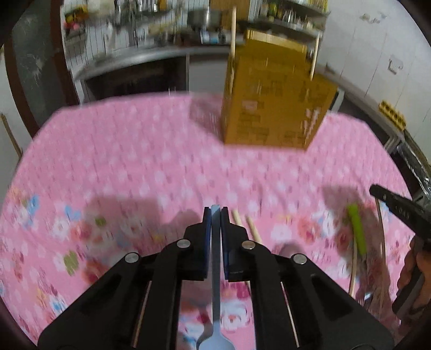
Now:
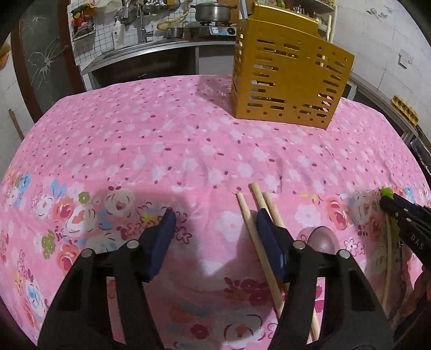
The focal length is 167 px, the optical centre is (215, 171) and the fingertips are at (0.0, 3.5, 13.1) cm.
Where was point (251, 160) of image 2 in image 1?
[237, 188]
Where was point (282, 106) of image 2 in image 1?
[266, 134]
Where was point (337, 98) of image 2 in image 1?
[318, 123]
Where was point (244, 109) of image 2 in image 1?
[233, 137]
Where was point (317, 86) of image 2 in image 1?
[299, 115]
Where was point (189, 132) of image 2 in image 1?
[185, 161]
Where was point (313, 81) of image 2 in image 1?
[296, 111]
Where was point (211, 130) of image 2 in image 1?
[203, 160]
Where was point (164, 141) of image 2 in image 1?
[165, 170]
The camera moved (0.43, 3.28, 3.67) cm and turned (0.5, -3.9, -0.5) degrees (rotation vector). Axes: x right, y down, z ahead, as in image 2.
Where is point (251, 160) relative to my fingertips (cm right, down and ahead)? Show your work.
Same point in image 1: (237, 188)
Lens distortion: small
Corrected for the turn = (237, 188) rotated by (-0.5, 3.9, 0.5) degrees = (249, 190)
Shift in y = 190 - 160 = 30 px
Pixels from centre = 190 - 171 = 19 px
Depth = (focal length × move down - pixels from centre × move ahead) / shift = (167 × 3.28 - 19 × 3.67) / 30 = (547.76 - 69.73) / 30 = 478.03 / 30 = 15.9 cm
Right of the camera = (x - centre x) × depth / focal length = (251 - 215) × 15.9 / 167 = 3.4 cm
Down from the camera = (y - centre y) × depth / focal length = (160 - 171) × 15.9 / 167 = -1.0 cm
Offset = (right, down, depth) - fingertips = (3.4, -1.0, 15.9) - (0.0, 3.5, 13.1) = (3.4, -4.5, 2.8) cm
Is that point where the fingertips would close? no
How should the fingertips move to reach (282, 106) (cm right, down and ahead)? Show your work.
Same point in image 1: (266, 134)
Lens distortion: too large to triangulate
Estimated depth ≈ 19.1 cm
Right of the camera ≈ 8.6 cm
Down from the camera ≈ -8.4 cm
Offset = (right, down, depth) - fingertips = (8.6, -8.4, 19.1) - (0.0, 3.5, 13.1) = (8.6, -11.9, 6.0) cm
Is that point where the fingertips would close? no
